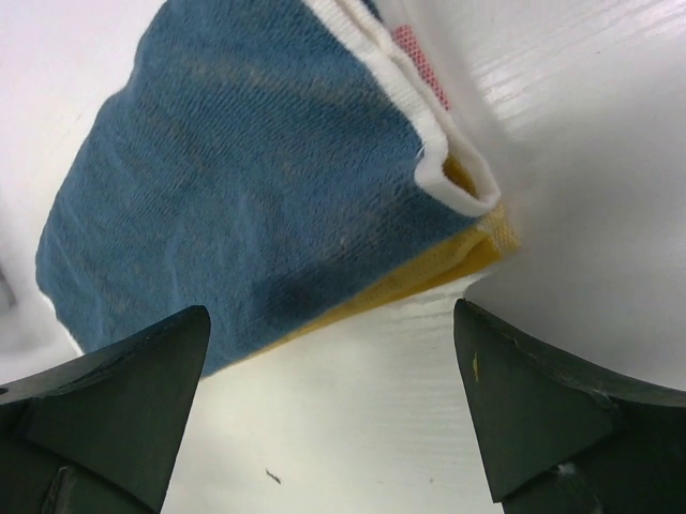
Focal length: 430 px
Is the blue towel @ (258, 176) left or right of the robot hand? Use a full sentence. To center on the blue towel @ (258, 176), the arm must translate left.
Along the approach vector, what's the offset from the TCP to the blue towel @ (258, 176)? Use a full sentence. Counting only the direction the gripper points, the blue towel @ (258, 176) is ahead of the jaw tips by 3.9 centimetres.
